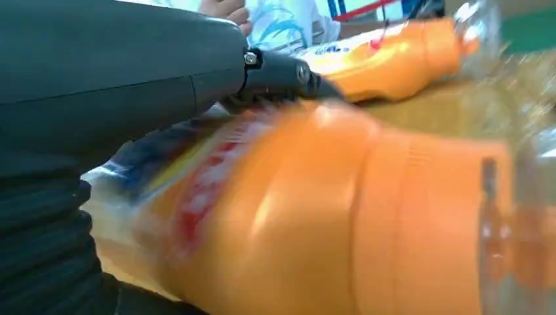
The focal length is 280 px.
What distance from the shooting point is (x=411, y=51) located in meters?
0.288

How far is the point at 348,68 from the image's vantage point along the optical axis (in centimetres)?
30.8
